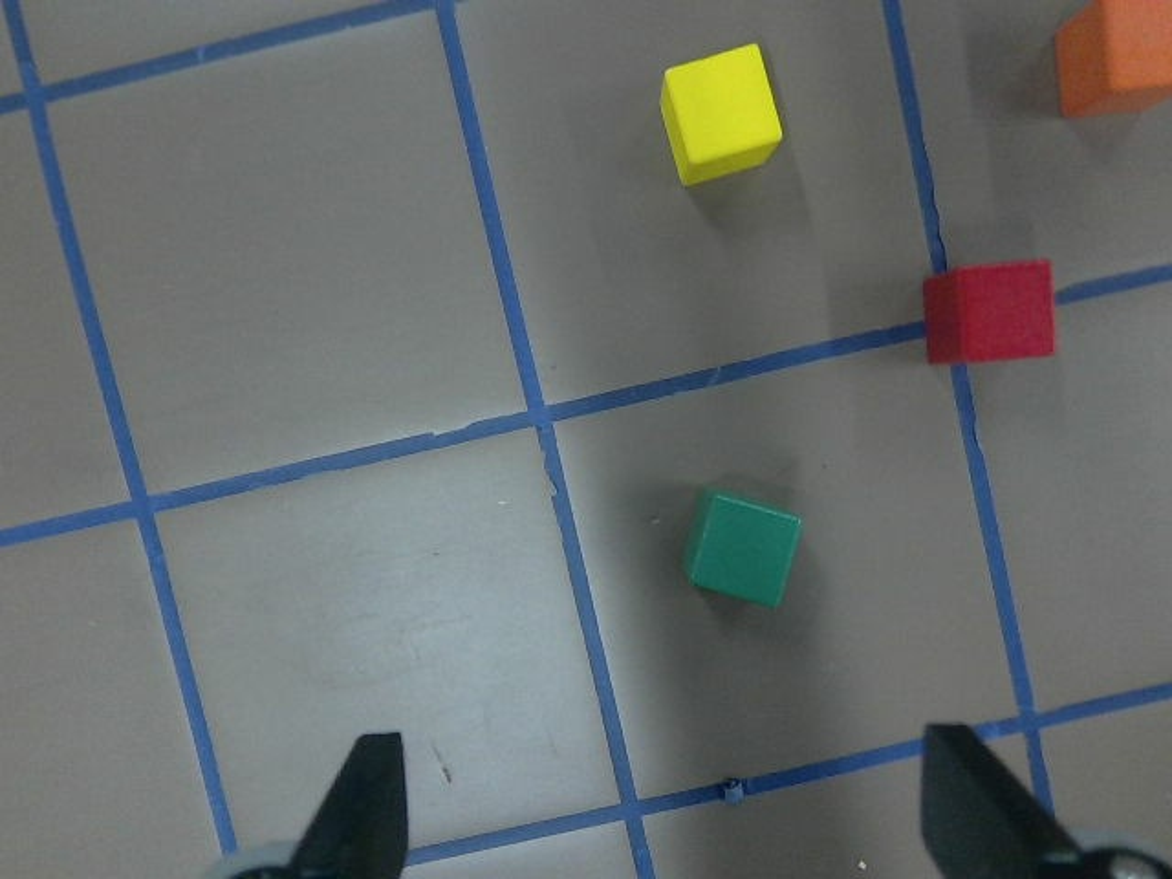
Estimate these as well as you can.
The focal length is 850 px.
Vertical direction in the photo, the green block at (x=742, y=544) to the yellow block at (x=722, y=119): up.
If the red block at (x=986, y=312) were picked up and set down at the green block at (x=742, y=544), it would have traveled across the image to the left.
If the orange block at (x=1117, y=44) were picked up and set down at the green block at (x=742, y=544), it would have traveled across the image to the left.
direction to move the orange block at (x=1117, y=44) to reach the yellow block at (x=722, y=119), left or right: left
Sliding the red block at (x=986, y=312) over to the orange block at (x=1117, y=44) would move it in the image in this vertical direction: up.
